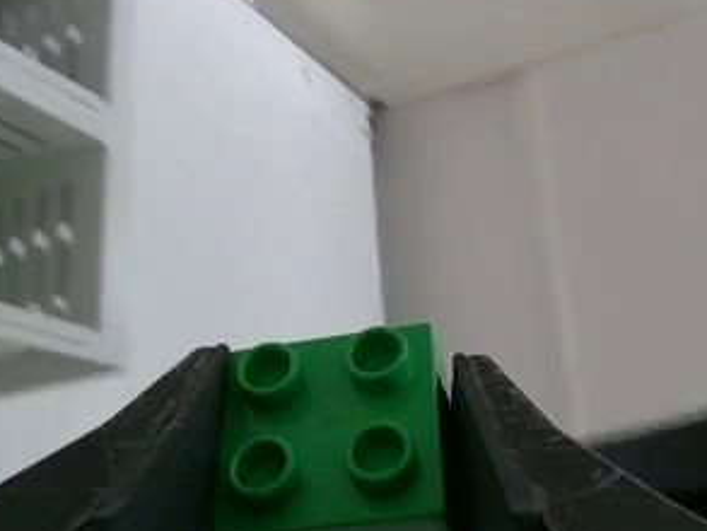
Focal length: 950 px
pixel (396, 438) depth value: 12.2 cm
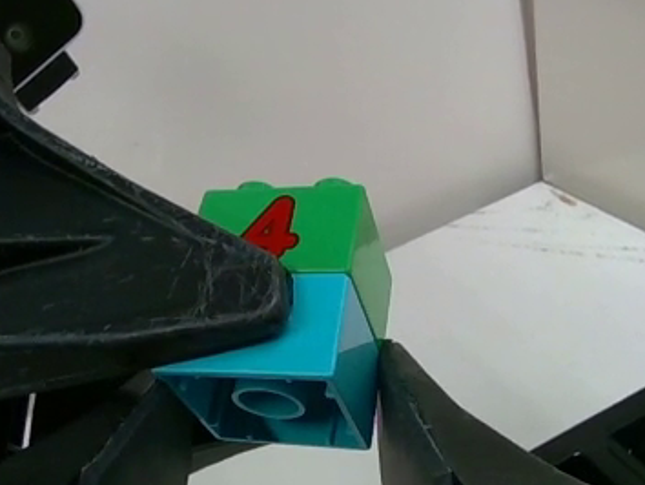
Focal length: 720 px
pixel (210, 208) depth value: 13.6 cm
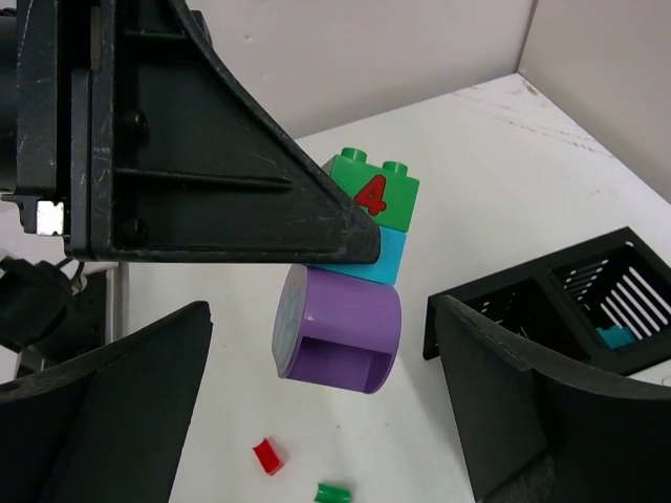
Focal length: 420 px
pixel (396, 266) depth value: 14.1 cm
